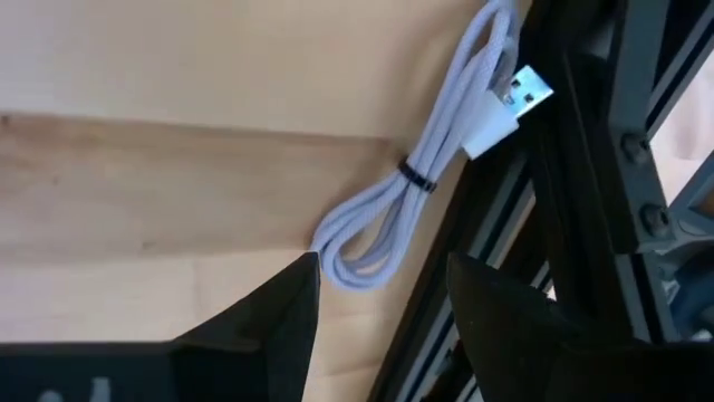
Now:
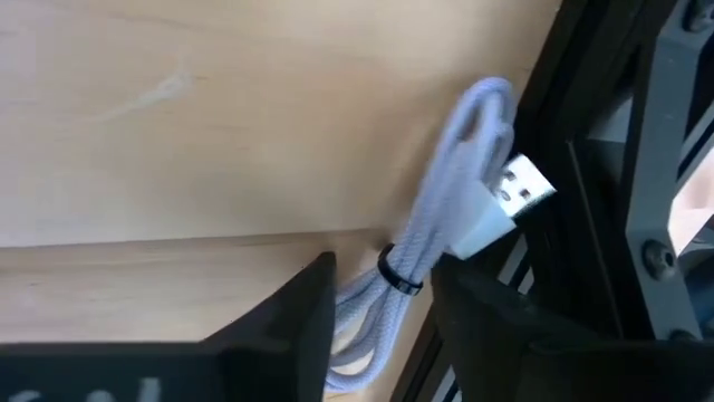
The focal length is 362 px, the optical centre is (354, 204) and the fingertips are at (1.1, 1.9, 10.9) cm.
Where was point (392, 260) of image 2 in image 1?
[412, 158]
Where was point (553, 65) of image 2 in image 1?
out of view
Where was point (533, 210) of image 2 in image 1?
[535, 109]
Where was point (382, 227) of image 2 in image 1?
[402, 138]
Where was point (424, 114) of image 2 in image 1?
[441, 35]
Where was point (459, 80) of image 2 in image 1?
[472, 3]
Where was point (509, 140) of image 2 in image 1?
[514, 55]
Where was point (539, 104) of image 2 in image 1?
[541, 25]
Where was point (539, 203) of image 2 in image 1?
[539, 104]
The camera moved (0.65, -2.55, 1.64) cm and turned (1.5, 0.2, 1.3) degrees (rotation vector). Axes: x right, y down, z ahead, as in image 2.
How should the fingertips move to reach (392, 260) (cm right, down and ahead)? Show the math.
Same point in image 1: (412, 158)
Lens distortion: small
With the camera's turn undone = (412, 158) rotated by (-1.5, -0.2, -1.3) degrees = (410, 166)
Parallax in y = 166 - 260 = -94 px
Pixels from centre = 166 - 204 = -38 px
Depth = (focal length × move down - pixels from centre × move ahead) / parallax = (362 × (-2.55) - (-38) × 1.64) / (-94) = (-923.1 - (-62.32)) / (-94) = -860.78 / (-94) = 9.2 cm
Right of the camera = (x - centre x) × depth / focal length = (392 - 354) × 9.2 / 362 = 1.0 cm
Down from the camera = (y - centre y) × depth / focal length = (260 - 204) × 9.2 / 362 = 1.4 cm
From the fingertips = (right, down, depth) - fingertips = (1.0, 1.4, 9.2) - (1.1, 1.9, 10.9) = (-0.1, -0.5, -1.7) cm
Would closing now pinch that exact spot? yes
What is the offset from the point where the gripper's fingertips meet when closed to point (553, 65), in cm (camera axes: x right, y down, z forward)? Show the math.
Same point in image 1: out of view, so can't triangulate
Depth by eye ≈ 9.4 cm
Right of the camera = (x - centre x) × depth / focal length = (553 - 354) × 9.4 / 362 = 5.2 cm
Down from the camera = (y - centre y) × depth / focal length = (65 - 204) × 9.4 / 362 = -3.6 cm
From the fingertips = (right, down, depth) - fingertips = (5.2, -3.6, 9.4) - (1.1, 1.9, 10.9) = (4.1, -5.5, -1.5) cm
Would closing now pinch that exact spot? no
